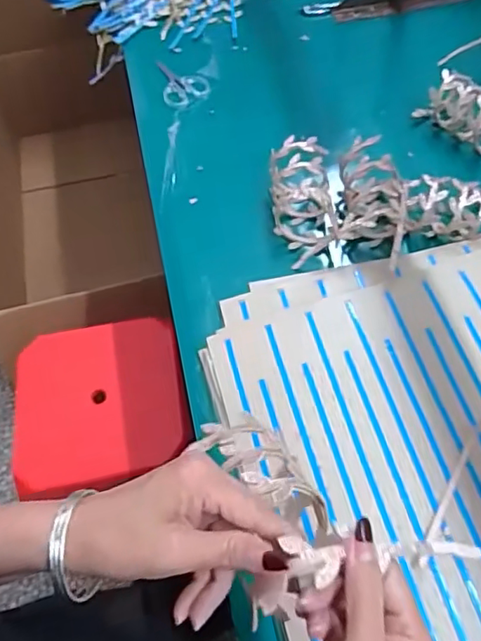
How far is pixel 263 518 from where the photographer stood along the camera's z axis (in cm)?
31.2

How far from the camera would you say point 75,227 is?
167.2cm

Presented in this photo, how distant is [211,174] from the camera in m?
0.735

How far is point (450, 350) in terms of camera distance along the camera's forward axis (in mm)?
558

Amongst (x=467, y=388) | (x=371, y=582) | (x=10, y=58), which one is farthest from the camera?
(x=10, y=58)

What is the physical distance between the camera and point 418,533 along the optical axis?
1.579 feet

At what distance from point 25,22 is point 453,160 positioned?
1.258m

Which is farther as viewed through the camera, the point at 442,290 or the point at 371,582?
the point at 442,290

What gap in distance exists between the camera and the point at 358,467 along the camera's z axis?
514 millimetres

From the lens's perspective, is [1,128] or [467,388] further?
[1,128]

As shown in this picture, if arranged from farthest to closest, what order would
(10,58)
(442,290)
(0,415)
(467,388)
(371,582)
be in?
(10,58), (0,415), (442,290), (467,388), (371,582)

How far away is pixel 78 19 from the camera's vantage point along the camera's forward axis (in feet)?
4.749

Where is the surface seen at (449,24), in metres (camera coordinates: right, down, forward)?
(0.344, -0.486, 0.855)

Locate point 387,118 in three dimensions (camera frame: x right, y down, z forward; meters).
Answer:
(0.210, -0.289, 0.755)

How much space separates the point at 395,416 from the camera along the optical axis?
1.757ft

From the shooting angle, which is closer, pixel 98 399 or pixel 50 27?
pixel 98 399

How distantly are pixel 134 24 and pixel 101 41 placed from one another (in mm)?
70

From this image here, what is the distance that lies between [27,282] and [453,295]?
1.322 meters

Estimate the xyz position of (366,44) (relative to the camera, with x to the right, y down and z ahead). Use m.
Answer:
(0.201, -0.442, 0.844)

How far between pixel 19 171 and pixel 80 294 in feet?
2.431

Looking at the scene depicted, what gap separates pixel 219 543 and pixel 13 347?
996 millimetres

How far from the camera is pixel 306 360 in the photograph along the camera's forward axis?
22.25 inches

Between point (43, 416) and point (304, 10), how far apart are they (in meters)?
0.789
